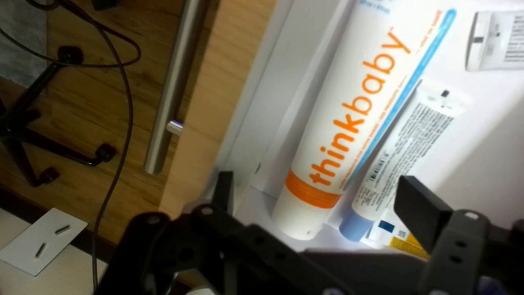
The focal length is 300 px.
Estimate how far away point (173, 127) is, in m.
0.170
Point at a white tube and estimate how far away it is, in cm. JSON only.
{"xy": [394, 28], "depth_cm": 14.8}
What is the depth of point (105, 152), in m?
1.159
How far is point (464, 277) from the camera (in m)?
0.075
